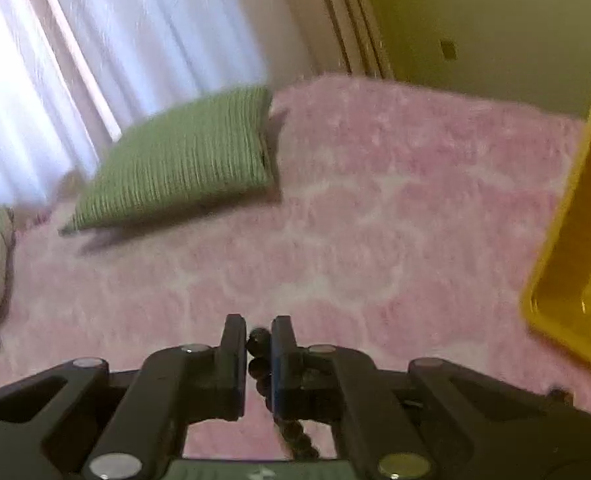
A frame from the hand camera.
Q1. Which of these two is further from the camera: pixel x=346, y=124, pixel x=272, y=183?
A1. pixel x=346, y=124

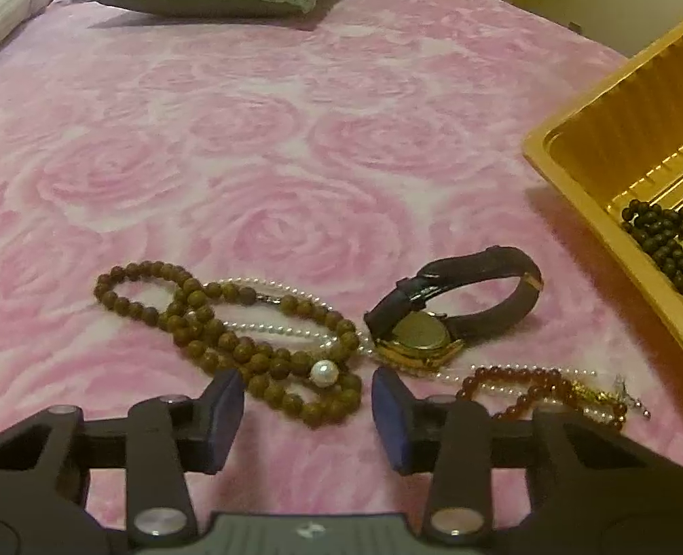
Q2. Which of these two is further from the camera: pixel x=151, y=242, pixel x=388, y=89?
A2. pixel x=388, y=89

